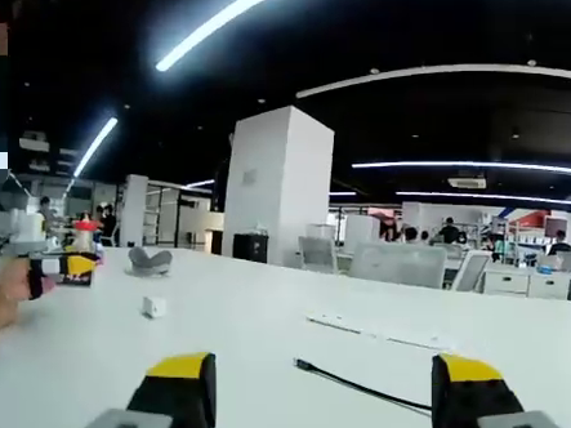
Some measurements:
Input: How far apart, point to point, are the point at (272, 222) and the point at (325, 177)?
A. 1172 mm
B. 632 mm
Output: A
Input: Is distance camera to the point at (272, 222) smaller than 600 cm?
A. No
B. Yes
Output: B
